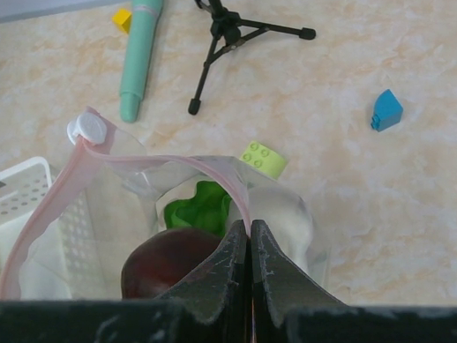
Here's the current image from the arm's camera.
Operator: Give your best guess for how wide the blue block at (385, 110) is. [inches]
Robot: Somewhere near 1.6 inches.
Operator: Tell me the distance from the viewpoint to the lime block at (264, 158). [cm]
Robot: Looks like 45.7 centimetres.
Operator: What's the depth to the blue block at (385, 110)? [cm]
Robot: Around 43.4 centimetres.
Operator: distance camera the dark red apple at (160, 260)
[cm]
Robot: Roughly 19.8 centimetres.
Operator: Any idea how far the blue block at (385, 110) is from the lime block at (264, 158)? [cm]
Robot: approx 15.0 centimetres
